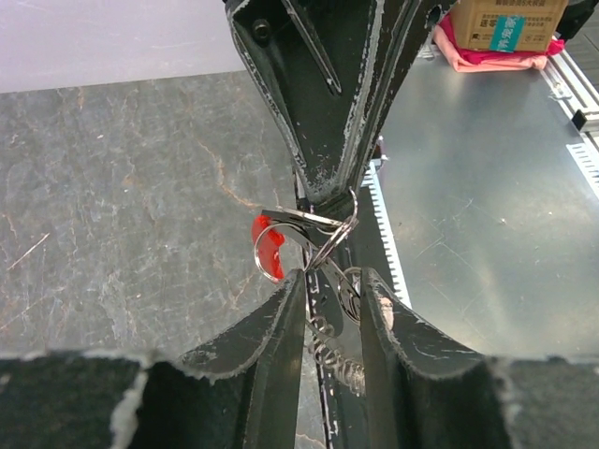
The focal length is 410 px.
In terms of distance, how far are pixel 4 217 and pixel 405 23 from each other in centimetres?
70.4

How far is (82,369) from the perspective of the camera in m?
0.035

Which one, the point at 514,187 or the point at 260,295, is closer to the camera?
the point at 260,295

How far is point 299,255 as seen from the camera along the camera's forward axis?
57.3 cm

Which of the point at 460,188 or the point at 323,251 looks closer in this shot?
the point at 323,251

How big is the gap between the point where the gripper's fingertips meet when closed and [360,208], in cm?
46.9

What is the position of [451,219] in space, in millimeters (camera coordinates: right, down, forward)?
(228, -8, 586)

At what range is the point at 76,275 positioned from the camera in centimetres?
58.2

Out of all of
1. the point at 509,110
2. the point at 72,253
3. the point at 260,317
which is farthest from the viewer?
the point at 509,110

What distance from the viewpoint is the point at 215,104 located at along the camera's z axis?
764 mm

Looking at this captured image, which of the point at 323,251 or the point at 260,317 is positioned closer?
the point at 260,317

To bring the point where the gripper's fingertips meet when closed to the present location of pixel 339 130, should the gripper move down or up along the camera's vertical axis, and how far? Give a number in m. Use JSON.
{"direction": "up", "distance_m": 0.049}

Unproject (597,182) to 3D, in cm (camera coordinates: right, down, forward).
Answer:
(47.8, -6.7, 60.3)

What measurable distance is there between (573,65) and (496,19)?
220 mm

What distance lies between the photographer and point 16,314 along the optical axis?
1.824 feet

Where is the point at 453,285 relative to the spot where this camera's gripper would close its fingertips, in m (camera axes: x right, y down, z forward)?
(0.196, 0.063, 0.378)

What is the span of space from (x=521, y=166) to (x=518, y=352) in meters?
0.313

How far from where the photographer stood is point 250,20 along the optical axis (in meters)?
0.151

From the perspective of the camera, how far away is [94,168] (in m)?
0.691

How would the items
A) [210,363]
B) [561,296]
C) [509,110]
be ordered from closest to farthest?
[210,363] < [561,296] < [509,110]

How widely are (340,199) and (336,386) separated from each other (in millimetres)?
397

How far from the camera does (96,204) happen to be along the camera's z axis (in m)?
0.648

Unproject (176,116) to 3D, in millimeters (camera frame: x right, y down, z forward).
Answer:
(-220, -195, 750)

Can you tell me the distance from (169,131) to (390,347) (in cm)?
72.2

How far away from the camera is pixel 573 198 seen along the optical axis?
59.1 centimetres

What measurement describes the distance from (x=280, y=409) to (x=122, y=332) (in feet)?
1.663

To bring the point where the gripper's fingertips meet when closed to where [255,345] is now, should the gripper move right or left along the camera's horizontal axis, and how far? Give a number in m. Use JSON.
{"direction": "left", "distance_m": 0.020}
